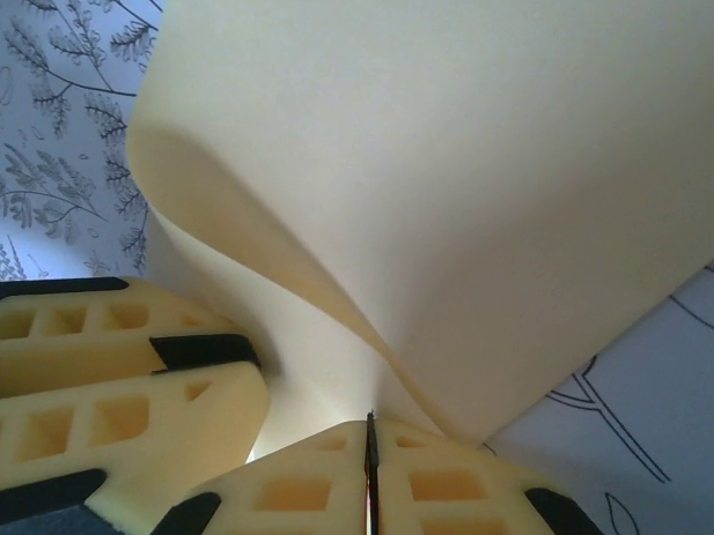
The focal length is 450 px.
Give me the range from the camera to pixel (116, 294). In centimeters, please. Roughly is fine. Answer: About 11 centimeters
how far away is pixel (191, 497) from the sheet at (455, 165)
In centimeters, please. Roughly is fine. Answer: About 6 centimeters
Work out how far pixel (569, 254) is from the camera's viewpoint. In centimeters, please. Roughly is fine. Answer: About 6 centimeters
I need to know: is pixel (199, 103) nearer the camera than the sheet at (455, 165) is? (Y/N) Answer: N
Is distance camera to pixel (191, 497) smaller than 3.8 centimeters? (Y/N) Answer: N
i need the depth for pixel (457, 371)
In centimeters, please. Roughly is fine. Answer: About 8 centimeters
